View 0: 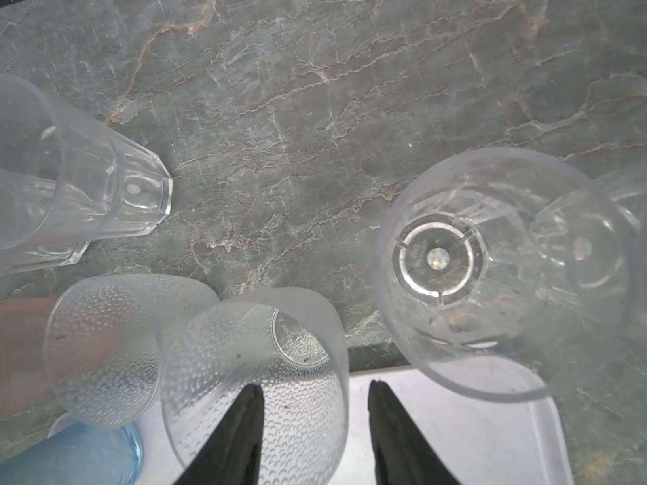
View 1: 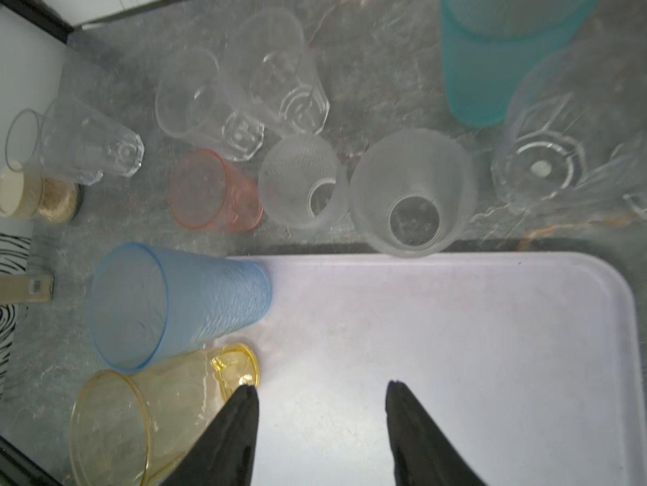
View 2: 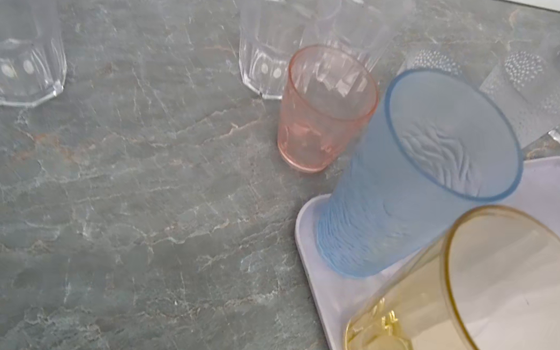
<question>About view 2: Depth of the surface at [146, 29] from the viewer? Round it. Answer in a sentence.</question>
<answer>In camera coordinates, the surface at [146, 29] has a depth of 15 in.</answer>
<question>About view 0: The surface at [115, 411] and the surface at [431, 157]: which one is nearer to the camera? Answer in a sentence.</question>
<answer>Of the surface at [115, 411] and the surface at [431, 157], the one in front from the camera's view is the surface at [115, 411].</answer>
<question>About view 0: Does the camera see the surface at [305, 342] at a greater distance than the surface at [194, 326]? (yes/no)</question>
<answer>Yes.</answer>
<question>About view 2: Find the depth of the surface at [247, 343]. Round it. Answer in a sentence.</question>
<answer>The distance between the lens and the surface at [247, 343] is 10 in.</answer>
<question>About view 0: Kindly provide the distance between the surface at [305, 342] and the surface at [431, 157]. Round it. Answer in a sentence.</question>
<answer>The 3D distance between the surface at [305, 342] and the surface at [431, 157] comes to 6 in.</answer>
